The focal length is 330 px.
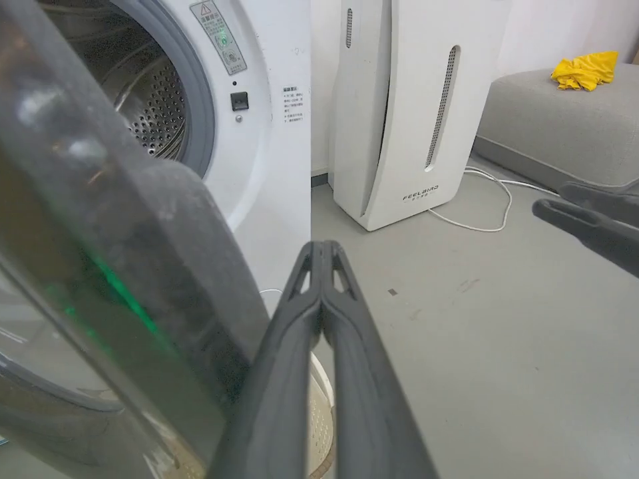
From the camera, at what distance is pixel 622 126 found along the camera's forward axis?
0.83 meters

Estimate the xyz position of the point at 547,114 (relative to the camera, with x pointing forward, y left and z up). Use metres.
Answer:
(0.977, -0.722, 0.399)

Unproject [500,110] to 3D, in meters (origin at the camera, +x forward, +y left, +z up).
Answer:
(1.102, -0.639, 0.459)

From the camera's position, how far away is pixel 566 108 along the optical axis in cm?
92.9

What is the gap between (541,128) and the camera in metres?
1.01

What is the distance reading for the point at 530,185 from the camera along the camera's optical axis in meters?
1.09

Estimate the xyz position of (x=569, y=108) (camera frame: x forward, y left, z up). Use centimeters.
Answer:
(92.4, -75.6, 39.9)

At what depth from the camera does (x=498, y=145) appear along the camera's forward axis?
1.15m

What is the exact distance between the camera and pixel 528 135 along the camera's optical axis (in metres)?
1.05

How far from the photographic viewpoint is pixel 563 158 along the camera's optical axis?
982mm

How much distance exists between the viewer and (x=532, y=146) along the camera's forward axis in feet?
3.44

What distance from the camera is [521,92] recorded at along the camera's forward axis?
1033 mm
